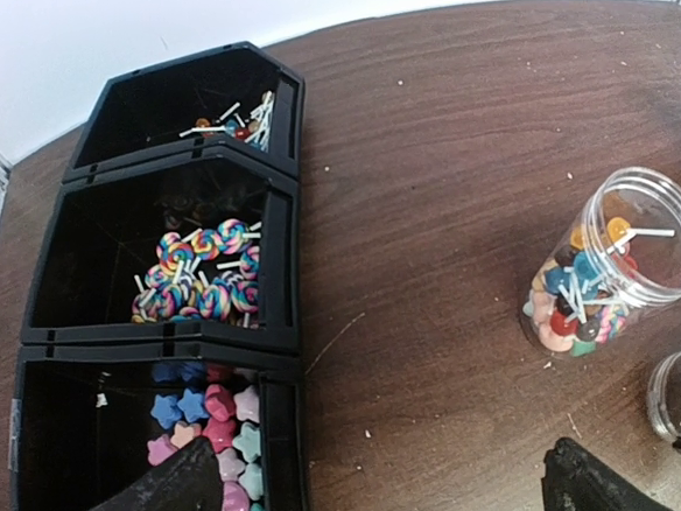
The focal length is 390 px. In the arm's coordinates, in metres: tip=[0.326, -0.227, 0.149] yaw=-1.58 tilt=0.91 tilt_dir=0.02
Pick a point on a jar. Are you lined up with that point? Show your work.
Jar: pixel (633, 253)
Where the gripper would land, going straight down: (391, 459)
Offset right in the image ≈ 0.125 m
Offset up in the image ≈ 0.087 m
Image right, in the arm's axes = (cos(yaw), sin(yaw)) = (cos(-1.58), sin(-1.58)) = (-0.009, -1.000)
Image up, in the arm's axes = (-sin(yaw), cos(yaw)) = (1.000, -0.009)
Move = offset right × image right + offset up × image up = 0.125 × (-0.009, -1.000) + 0.087 × (1.000, -0.009) = (0.086, -0.126) m
Target = tip + move = (0.326, -0.227) + (0.086, -0.126) = (0.412, -0.353) m
Distance to move = √(0.086² + (-0.126)²) = 0.153 m
Lined up (within 0.02 m)? 0.153 ≥ 0.02, so no
